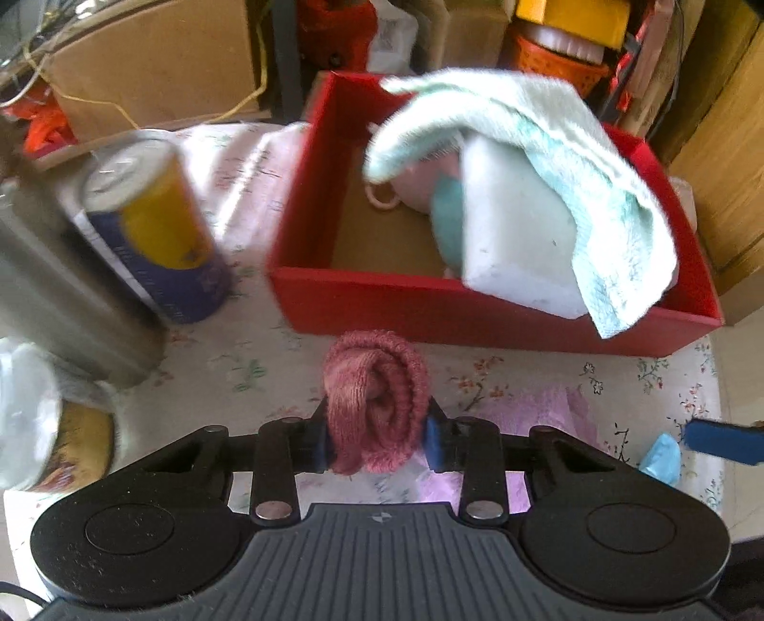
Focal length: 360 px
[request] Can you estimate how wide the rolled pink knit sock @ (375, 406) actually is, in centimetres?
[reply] Something like 4cm.
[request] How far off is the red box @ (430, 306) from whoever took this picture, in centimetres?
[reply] Around 17cm.
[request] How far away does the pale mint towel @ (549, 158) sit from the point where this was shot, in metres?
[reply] Roughly 0.12m.
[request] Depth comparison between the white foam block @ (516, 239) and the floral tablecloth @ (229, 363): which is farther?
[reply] I think the floral tablecloth.
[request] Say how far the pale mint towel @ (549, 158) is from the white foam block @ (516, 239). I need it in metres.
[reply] Around 0.04m, point to point.
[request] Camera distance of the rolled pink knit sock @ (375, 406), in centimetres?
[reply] Estimated at 13cm.
